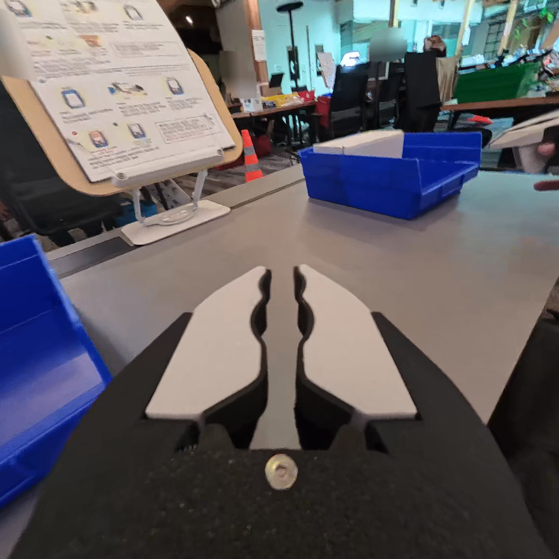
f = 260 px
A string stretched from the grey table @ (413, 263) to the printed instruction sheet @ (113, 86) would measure 23 inches.
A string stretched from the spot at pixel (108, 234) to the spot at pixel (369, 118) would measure 142 inches.
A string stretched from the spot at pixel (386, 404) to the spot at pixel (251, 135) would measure 213 inches.
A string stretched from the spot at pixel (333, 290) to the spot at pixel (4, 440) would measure 12 inches.
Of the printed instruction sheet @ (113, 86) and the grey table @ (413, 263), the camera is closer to the grey table.
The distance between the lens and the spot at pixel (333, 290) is 4 inches.
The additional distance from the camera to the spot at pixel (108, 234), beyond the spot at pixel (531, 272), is 13 inches.
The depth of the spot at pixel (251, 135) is 188 inches.
